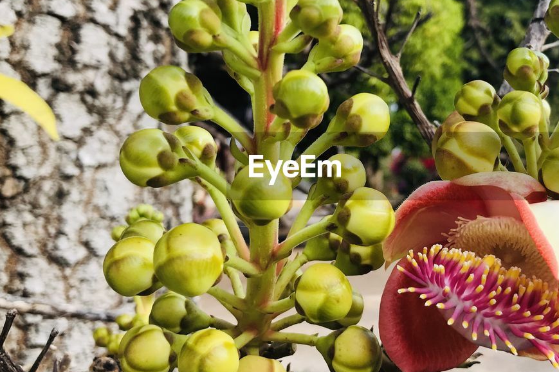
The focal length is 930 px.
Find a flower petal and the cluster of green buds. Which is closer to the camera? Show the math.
Flower petal: pixel (456, 205), depth ~ 38.1 cm
Cluster of green buds: pixel (259, 180), depth ~ 32.6 cm
Compare the depths: 32.6 < 38.1
Closer to the camera: cluster of green buds
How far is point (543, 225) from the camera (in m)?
0.340
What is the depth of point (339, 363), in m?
0.354
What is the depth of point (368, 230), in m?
0.339
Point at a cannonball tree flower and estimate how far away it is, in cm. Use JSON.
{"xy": [497, 276], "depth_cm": 35.9}
